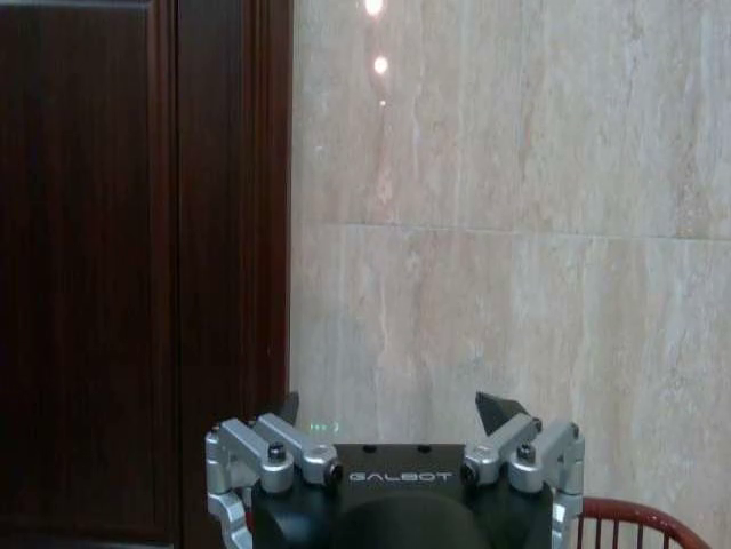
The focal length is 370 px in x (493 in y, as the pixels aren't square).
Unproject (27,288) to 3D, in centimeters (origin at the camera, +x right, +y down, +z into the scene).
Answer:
(-49.1, 1.1, 51.7)

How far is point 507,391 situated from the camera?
38.3cm

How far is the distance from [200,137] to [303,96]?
0.19 meters

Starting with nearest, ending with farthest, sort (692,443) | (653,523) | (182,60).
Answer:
(653,523), (692,443), (182,60)

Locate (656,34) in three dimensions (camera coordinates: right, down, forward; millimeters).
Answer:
(287, -184, 368)

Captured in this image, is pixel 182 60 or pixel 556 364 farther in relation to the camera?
pixel 182 60

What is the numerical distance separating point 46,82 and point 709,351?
0.85 metres

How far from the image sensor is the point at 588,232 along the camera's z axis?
0.38 m

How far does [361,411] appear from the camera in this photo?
0.39 m

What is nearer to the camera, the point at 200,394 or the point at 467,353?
the point at 467,353

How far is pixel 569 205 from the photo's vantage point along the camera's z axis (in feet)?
1.23

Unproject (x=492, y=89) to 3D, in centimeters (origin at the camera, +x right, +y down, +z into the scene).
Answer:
(12.5, -14.5, 37.6)

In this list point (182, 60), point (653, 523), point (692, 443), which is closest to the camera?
point (653, 523)

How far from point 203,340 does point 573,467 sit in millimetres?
479

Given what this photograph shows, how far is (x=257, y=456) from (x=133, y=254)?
491mm

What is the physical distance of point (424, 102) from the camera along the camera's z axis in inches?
14.93

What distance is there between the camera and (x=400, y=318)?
387 millimetres

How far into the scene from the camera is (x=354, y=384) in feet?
1.28

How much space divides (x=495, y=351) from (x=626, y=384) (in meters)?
0.14

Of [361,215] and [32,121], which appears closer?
[361,215]

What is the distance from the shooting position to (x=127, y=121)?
49.6 cm

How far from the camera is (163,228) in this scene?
50.1 cm

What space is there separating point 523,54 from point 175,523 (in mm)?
634
